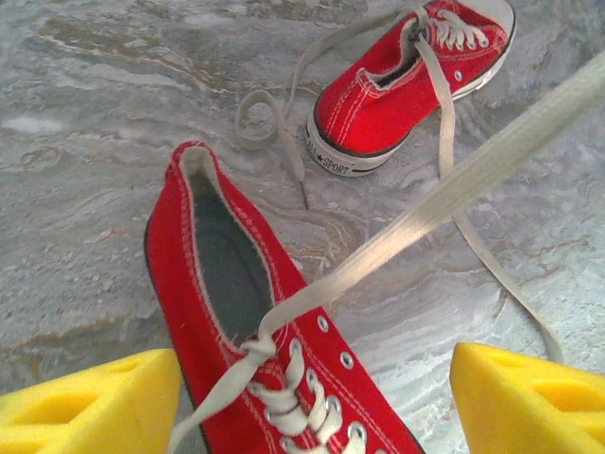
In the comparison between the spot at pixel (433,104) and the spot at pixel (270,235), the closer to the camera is the spot at pixel (270,235).
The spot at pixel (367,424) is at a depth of 15.9 cm.
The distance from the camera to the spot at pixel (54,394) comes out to 7.0 cm.
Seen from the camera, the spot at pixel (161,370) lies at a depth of 8.4 cm.
